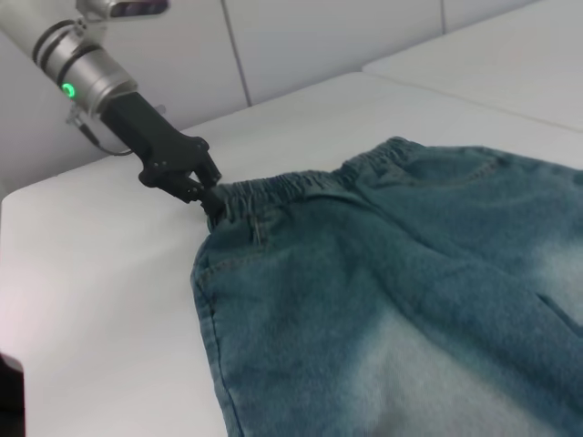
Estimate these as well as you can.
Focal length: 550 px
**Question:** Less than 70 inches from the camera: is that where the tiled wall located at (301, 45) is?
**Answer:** yes

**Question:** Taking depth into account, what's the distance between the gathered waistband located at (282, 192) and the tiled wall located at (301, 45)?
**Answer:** about 16.5 inches

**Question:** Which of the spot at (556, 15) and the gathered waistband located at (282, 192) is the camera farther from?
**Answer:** the spot at (556, 15)

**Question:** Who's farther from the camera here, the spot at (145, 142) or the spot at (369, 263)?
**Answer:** the spot at (145, 142)

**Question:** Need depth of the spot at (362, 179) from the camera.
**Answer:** about 21.7 inches

